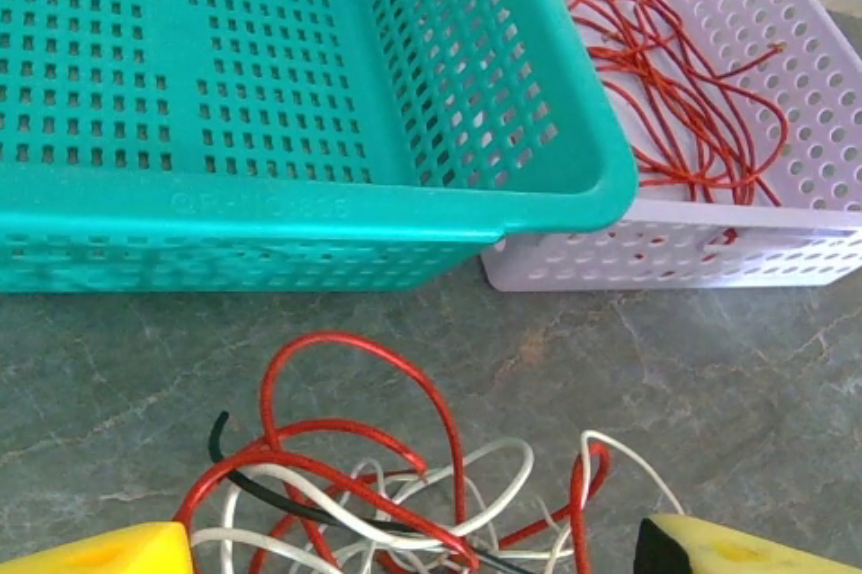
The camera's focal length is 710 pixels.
Which edge of the photo, right or left, is the teal basket @ 123,74 nearer to?
Left
If the teal basket @ 123,74 gets towed away from the middle of the image, which side goes last, right or left?
Right
